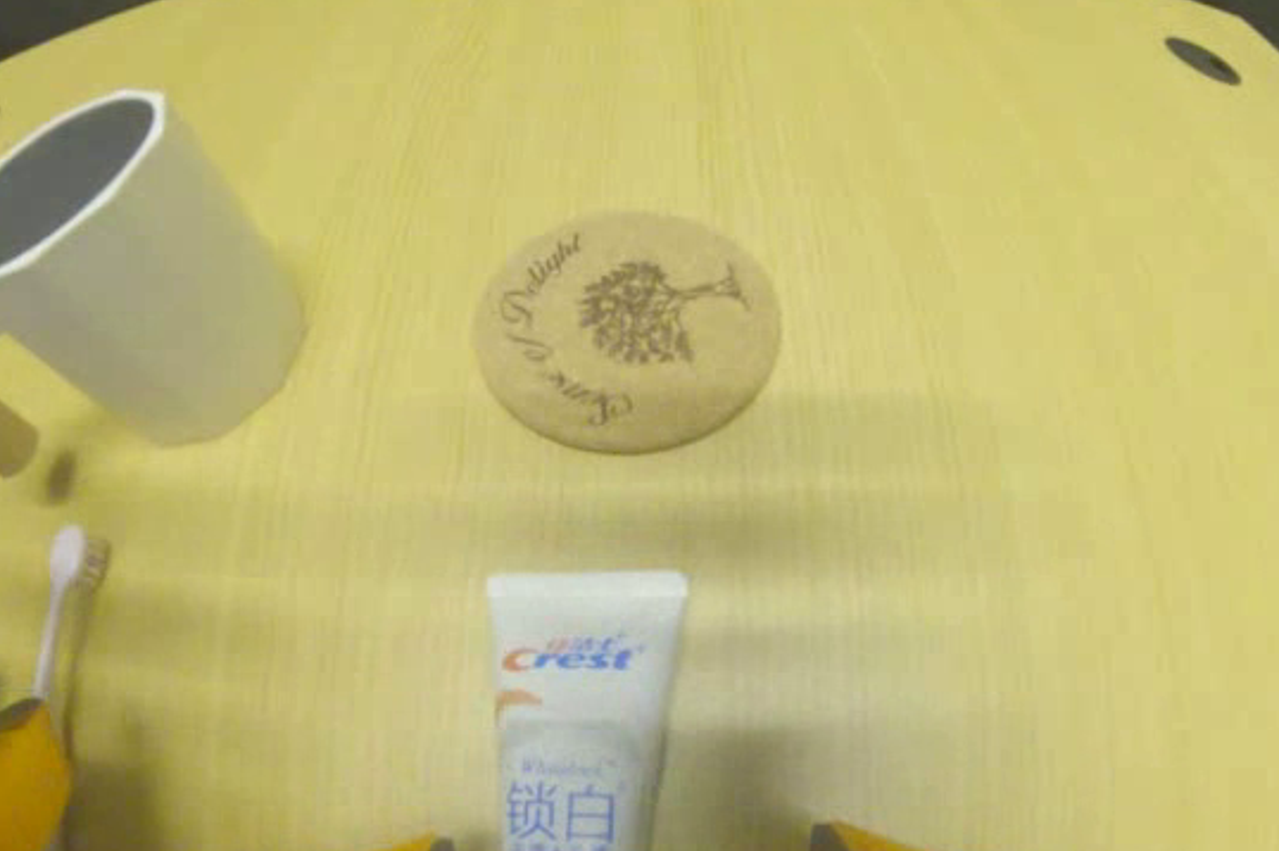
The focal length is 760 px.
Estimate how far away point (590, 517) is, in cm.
20.8
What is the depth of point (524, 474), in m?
0.214
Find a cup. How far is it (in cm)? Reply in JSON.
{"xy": [108, 265], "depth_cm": 14.3}
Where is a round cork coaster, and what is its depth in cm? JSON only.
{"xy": [626, 324], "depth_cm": 22.7}
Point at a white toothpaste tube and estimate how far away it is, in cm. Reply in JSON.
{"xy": [583, 621], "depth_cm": 18.7}
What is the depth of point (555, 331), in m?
0.227
